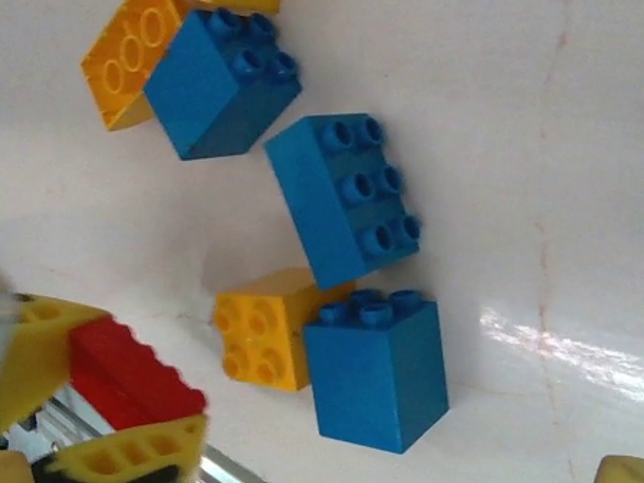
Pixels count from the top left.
Q: How much distance lies between the spot at pixel (107, 265) and the blue bricks @ (344, 200), point to point, in m? No need to be exact. Return JSON.
A: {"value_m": 0.19}
Q: how about the spot at pixel (23, 32), is it farther than 0.12 meters from the camera
Return JSON.
A: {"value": true}
Q: In terms of distance to the camera, which is greater: the blue bricks @ (344, 200) or the spot at pixel (196, 301)? Return JSON.
A: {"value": "spot at pixel (196, 301)"}
Q: Give the depth of the spot at pixel (285, 104) relative to the camera. Report lengths in m. No need to be exact. Return JSON.
A: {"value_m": 0.20}
Q: If I'm looking through this camera, how far away is the spot at pixel (477, 222), in m? No need to be exact. Return JSON.
A: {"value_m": 0.17}
Q: I need the actual distance from the spot at pixel (32, 130) to the spot at pixel (285, 104), not the on-screen one. Report lengths in m. No need to be exact. Return JSON.
A: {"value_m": 0.19}
Q: depth of the spot at pixel (32, 130)
Report lengths in m. No need to be exact. Return JSON.
A: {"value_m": 0.32}
Q: Please tell me whether the spot at pixel (107, 265) or the spot at pixel (334, 398) is farther from the camera. Return JSON.
A: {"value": "spot at pixel (107, 265)"}
